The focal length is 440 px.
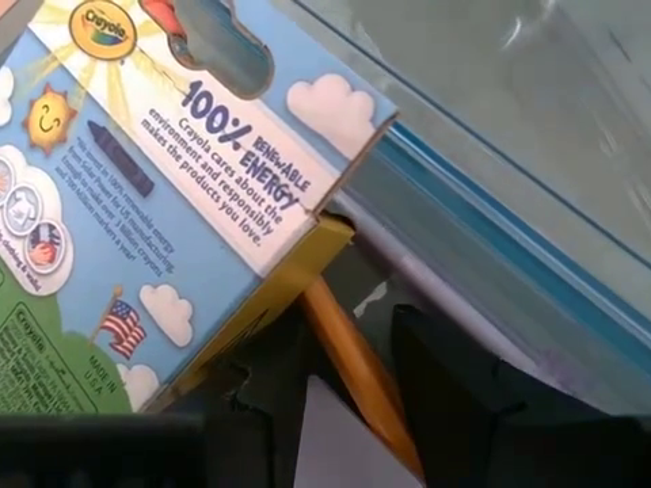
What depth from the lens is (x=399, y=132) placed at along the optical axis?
114mm

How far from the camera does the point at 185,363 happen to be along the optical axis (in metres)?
0.074

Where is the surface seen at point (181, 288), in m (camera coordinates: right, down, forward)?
(-0.025, 0.008, 0.075)

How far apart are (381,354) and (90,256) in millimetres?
65

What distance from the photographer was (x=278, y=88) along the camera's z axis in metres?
0.073

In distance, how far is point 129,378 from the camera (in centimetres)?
7.6

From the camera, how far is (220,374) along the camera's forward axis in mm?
69

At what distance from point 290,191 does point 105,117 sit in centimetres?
3.9

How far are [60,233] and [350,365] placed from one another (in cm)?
6.2

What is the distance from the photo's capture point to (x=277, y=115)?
73 millimetres

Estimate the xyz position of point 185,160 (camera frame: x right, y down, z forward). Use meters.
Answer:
(-0.025, -0.015, 0.076)

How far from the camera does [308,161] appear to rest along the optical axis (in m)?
0.071

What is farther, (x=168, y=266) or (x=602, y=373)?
(x=602, y=373)

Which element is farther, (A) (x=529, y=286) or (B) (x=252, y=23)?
(A) (x=529, y=286)

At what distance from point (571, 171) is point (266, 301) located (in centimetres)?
7.9

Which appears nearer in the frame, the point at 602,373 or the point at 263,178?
the point at 263,178

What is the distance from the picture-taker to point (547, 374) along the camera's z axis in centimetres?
9.7

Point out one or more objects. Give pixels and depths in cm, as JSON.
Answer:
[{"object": "orange pencil", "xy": [350, 355], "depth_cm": 9.1}, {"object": "green-blue printed packet", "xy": [128, 190], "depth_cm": 7.8}]
